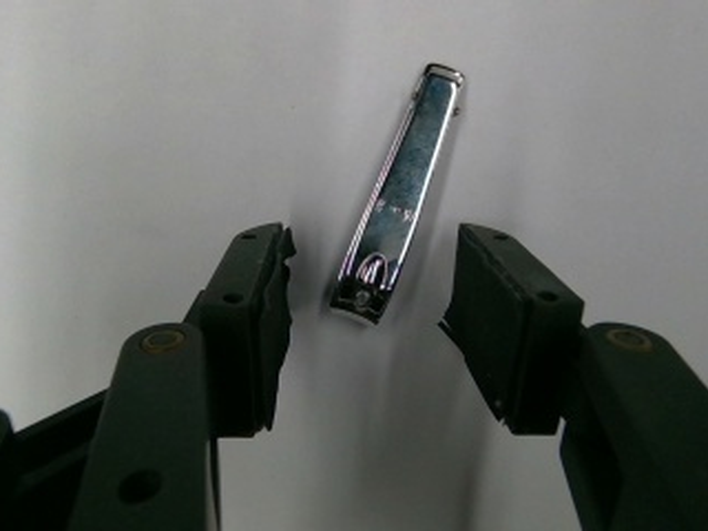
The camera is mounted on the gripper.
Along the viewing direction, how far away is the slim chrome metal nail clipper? 101 mm
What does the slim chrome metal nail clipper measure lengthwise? 56 mm
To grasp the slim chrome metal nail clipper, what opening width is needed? 10 mm
